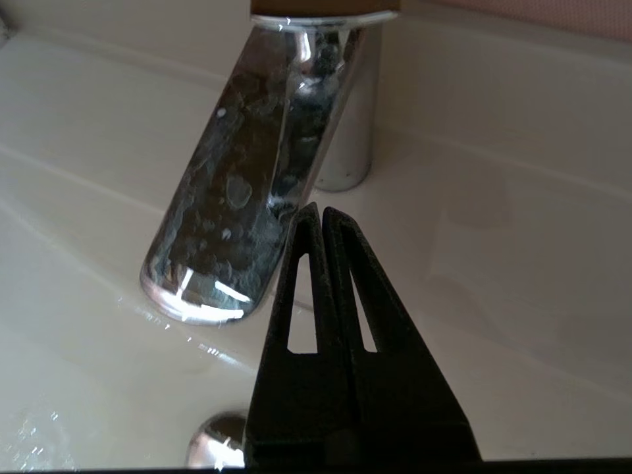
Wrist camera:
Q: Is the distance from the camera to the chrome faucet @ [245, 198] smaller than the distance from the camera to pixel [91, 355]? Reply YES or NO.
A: YES.
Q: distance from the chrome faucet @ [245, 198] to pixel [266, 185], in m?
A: About 0.006m.
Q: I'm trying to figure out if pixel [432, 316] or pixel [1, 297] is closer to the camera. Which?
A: Pixel [432, 316].
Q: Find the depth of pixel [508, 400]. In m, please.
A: About 0.193m.
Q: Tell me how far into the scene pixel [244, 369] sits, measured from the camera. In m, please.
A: About 0.310m.
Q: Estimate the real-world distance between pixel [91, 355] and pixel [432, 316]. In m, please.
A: About 0.267m.
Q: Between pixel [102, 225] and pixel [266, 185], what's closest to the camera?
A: Pixel [266, 185].
